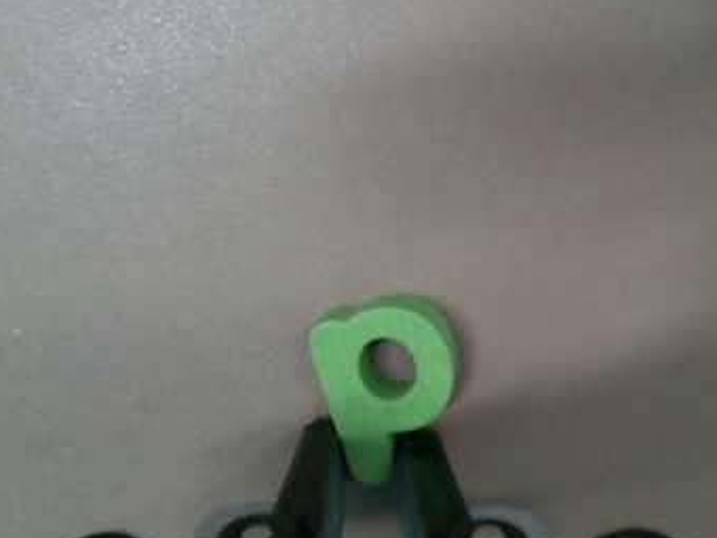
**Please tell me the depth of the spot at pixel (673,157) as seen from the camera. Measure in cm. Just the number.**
13.6

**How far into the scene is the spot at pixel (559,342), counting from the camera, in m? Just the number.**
0.149

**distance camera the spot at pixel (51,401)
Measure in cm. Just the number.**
17.1

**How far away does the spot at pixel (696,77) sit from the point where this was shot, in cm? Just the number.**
13.1

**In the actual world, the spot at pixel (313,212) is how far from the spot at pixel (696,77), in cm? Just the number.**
7.2

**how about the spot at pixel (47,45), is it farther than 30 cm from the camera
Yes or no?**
no

